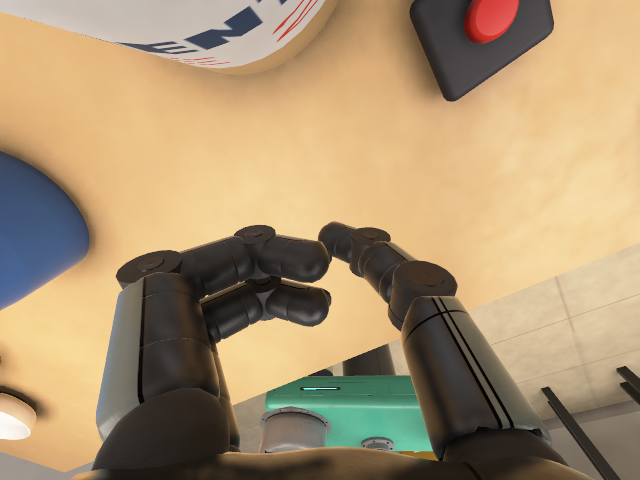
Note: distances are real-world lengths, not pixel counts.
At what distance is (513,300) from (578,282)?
0.353 meters

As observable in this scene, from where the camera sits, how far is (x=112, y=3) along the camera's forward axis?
7.7cm

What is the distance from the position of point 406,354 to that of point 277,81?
28.1 centimetres

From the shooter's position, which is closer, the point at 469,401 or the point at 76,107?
the point at 469,401

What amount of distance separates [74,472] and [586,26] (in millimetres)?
4103

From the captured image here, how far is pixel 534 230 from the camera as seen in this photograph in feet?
1.068

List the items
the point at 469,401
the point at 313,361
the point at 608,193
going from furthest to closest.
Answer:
1. the point at 313,361
2. the point at 608,193
3. the point at 469,401

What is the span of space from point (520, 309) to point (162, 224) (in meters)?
2.002

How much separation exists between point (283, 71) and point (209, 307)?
0.840 feet

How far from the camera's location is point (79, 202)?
13.00 inches

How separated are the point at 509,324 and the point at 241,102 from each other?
2.061 meters

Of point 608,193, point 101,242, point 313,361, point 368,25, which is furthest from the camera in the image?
point 313,361

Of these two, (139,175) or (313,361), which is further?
(313,361)

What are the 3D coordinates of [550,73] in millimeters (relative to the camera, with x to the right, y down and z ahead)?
(234, -169, 238)

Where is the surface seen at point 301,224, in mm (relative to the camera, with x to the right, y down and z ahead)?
(-26, -22, 334)

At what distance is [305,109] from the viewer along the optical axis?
0.262 m

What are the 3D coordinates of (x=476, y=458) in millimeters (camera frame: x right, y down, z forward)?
(27, 38, 41)

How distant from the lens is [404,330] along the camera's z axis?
7.0 cm

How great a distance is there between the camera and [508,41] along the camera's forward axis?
0.202 m

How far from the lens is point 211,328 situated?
8.5cm

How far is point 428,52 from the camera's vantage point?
0.700 feet

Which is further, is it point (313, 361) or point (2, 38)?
point (313, 361)

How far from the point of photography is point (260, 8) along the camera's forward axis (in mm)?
118
